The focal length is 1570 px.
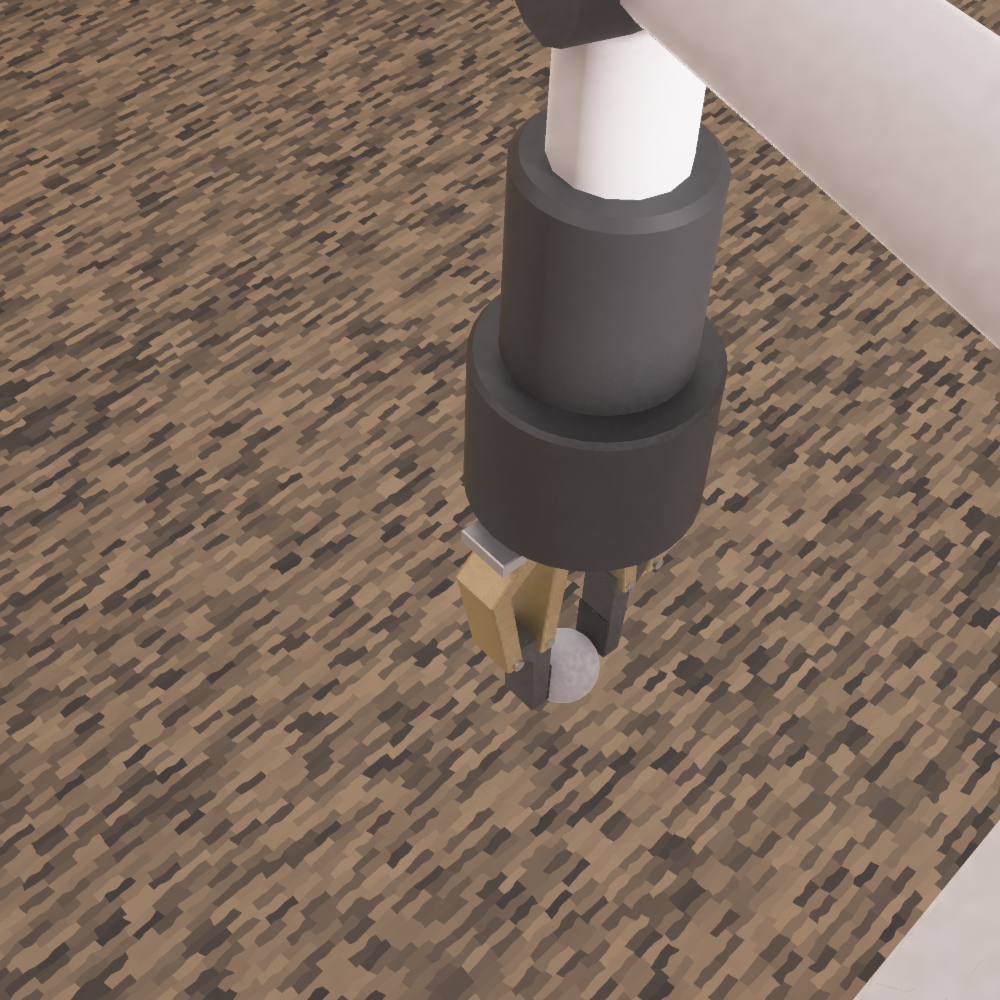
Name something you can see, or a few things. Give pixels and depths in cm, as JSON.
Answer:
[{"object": "ball", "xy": [572, 666], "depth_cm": 60.1}]

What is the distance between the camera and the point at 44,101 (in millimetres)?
2641

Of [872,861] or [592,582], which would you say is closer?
[592,582]

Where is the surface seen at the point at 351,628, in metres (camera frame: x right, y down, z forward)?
(-0.177, 0.153, 1.874)

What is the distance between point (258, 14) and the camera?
9.327 feet

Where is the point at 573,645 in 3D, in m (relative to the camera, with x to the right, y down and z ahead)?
(0.028, 0.056, 0.604)

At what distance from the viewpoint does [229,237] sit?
2.391 meters

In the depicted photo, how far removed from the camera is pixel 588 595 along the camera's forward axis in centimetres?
60.3

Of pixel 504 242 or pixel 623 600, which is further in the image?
pixel 623 600

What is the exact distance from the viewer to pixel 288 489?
202.9 cm

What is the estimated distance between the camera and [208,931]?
1.601 meters

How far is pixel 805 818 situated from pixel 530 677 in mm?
1195

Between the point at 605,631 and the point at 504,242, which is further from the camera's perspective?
the point at 605,631

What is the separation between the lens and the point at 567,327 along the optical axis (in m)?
0.440

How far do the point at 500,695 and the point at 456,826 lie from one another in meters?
0.180

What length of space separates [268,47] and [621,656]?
4.761 ft

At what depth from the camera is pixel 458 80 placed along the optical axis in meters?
2.700

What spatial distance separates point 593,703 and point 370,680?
0.259 metres
